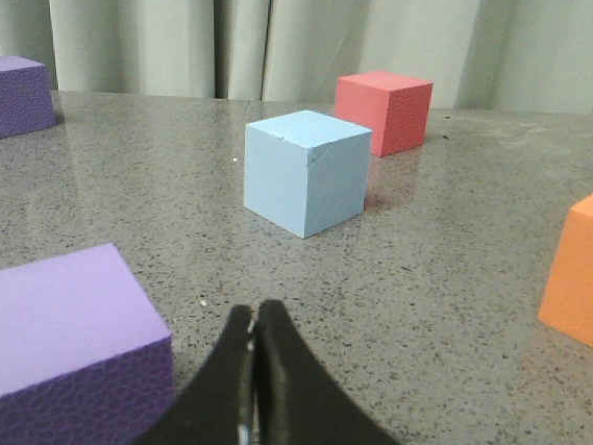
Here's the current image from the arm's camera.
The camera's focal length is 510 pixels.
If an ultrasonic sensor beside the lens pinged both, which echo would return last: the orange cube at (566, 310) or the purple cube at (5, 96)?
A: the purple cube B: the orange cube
A
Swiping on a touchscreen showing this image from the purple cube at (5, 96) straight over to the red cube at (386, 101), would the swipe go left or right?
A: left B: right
B
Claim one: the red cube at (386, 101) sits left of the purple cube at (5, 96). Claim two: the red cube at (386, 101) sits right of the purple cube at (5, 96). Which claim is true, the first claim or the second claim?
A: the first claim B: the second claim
B
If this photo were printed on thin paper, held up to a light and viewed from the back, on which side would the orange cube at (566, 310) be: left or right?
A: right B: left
B
